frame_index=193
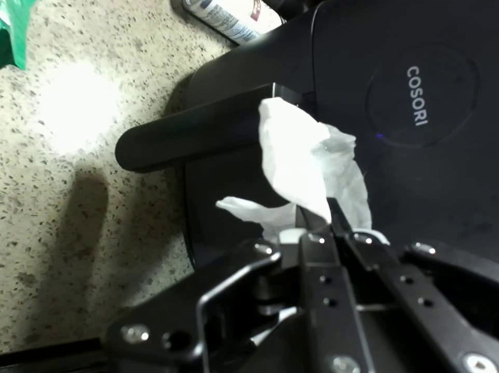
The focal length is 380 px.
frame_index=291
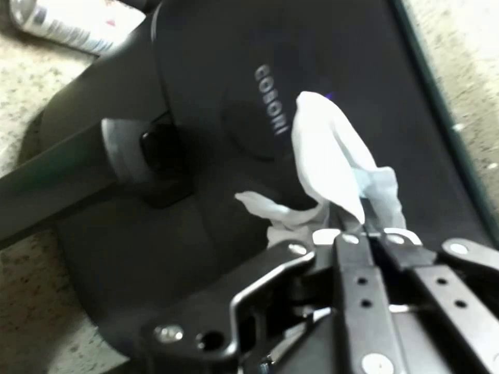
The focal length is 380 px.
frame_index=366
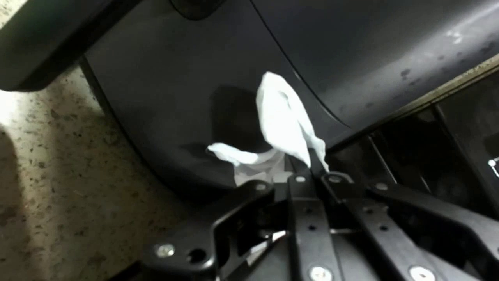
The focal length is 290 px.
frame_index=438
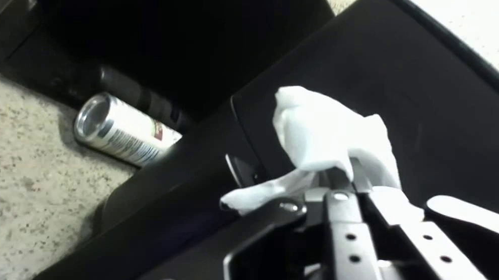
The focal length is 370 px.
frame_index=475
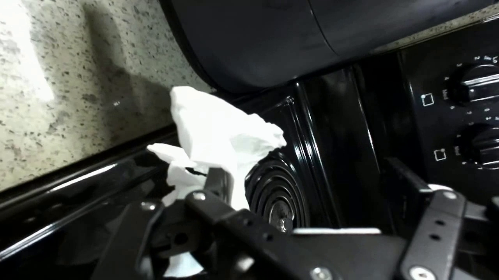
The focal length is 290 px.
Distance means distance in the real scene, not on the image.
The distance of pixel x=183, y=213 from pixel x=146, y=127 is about 6.9 inches.
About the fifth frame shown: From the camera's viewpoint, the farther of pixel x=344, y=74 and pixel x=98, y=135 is pixel x=344, y=74.
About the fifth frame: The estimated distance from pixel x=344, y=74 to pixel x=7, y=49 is 14.3 inches.
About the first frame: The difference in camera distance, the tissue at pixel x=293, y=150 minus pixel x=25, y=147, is -3.9 inches.
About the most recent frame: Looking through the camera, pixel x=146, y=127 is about 10.5 inches away.
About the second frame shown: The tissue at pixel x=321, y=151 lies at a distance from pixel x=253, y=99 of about 2.2 inches.
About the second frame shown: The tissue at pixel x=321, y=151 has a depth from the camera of 6.0 inches.
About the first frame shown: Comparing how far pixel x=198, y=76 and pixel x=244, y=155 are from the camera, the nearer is pixel x=244, y=155.
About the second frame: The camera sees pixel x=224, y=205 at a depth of 8.1 inches.
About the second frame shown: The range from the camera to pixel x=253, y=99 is 7.6 inches.
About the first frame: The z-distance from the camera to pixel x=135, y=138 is 10.4 inches.
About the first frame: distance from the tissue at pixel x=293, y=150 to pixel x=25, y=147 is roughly 7.8 inches
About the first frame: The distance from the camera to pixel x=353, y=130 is 9.2 inches.
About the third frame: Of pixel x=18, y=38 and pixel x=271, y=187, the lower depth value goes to pixel x=271, y=187.
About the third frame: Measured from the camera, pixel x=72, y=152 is 7.9 inches away.
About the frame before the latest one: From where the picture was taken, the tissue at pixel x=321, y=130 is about 5.8 inches away.
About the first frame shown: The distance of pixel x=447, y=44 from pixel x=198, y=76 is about 8.5 inches.
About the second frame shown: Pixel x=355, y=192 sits 6.0 inches from the camera.
